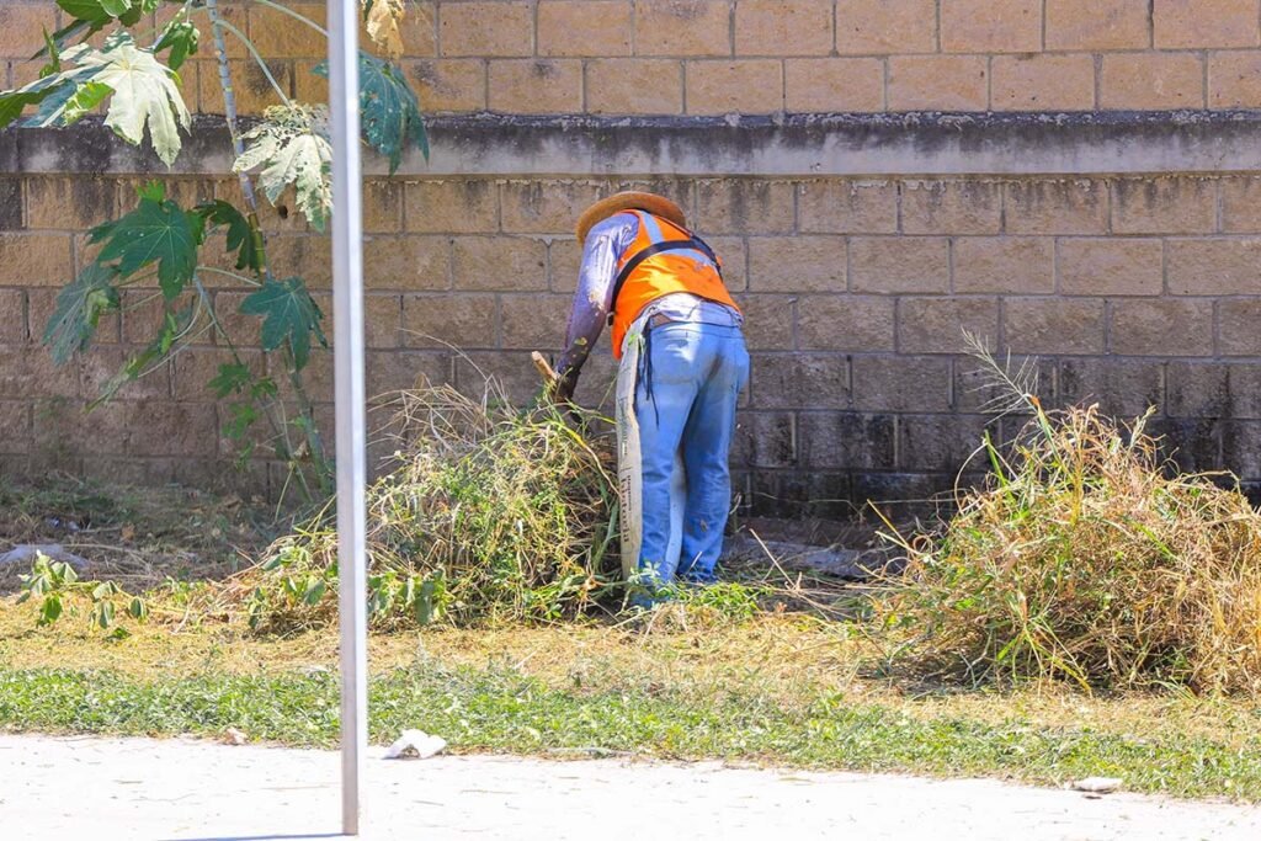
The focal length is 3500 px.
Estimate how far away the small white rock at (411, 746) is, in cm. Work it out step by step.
Opposite edges: (388, 747), (446, 747)
True span ~ 16.6 cm
Span in the image = 446 - 388 = 58 px
Distance from the camera = focal length * true span / span in the image = 3500 * 16.6 / 58 = 1001.7 cm
